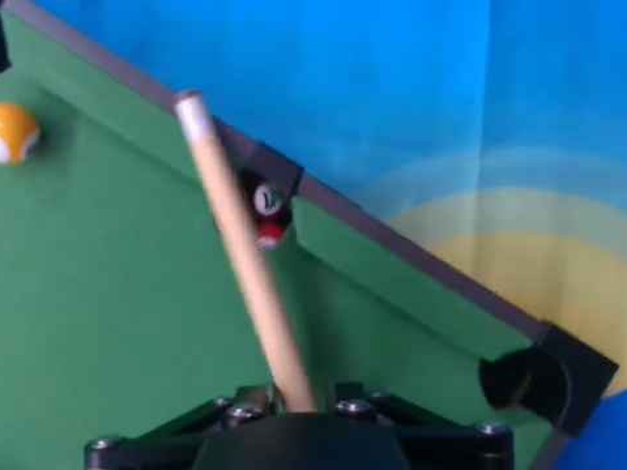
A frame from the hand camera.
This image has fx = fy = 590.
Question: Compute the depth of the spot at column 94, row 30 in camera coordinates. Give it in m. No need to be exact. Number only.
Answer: 0.32

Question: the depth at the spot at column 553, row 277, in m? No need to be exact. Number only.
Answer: 0.34

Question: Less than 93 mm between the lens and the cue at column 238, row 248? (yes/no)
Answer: No.

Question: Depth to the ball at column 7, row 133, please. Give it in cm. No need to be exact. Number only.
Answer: 25

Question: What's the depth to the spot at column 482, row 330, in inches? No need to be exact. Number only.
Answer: 10

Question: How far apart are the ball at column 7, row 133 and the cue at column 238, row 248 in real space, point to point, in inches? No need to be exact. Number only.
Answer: 4

